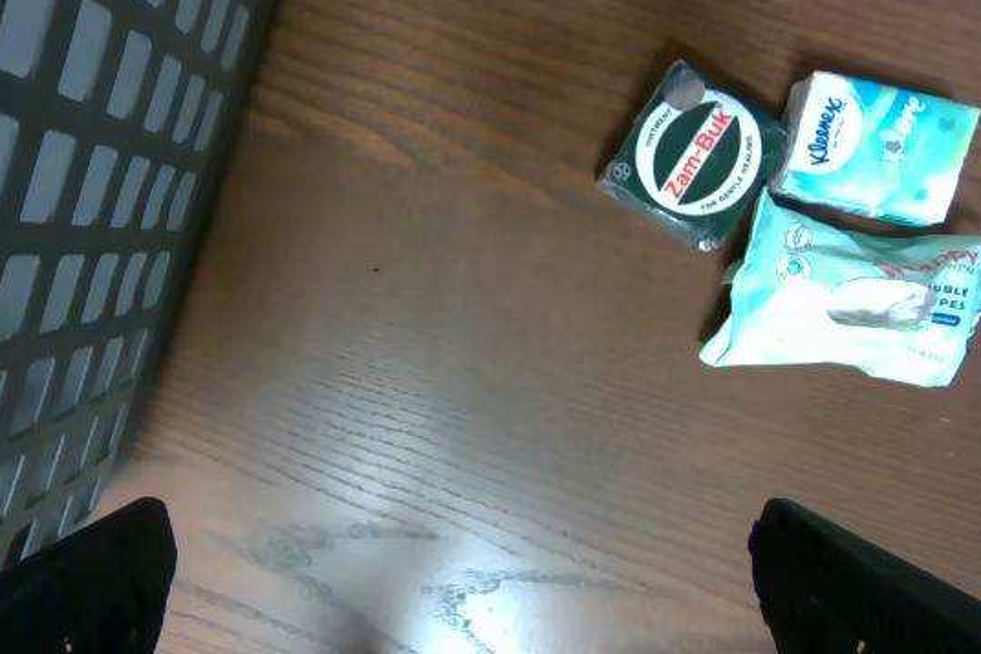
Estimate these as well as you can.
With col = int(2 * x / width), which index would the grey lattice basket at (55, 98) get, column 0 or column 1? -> column 0
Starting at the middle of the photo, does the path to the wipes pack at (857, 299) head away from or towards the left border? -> away from
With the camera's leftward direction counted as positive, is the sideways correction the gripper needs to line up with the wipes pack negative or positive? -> negative
